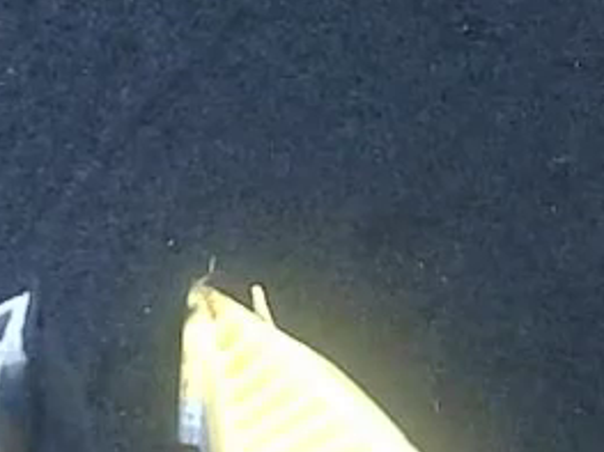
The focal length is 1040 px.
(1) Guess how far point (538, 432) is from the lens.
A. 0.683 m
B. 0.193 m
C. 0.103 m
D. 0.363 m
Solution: B
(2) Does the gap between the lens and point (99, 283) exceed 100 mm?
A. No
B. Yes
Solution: B
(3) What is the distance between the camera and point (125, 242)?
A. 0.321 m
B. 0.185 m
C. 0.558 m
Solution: B
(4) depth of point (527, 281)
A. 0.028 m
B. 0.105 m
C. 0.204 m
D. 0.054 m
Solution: C
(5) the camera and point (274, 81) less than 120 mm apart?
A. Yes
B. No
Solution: B
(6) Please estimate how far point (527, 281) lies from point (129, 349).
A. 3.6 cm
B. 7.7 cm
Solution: B
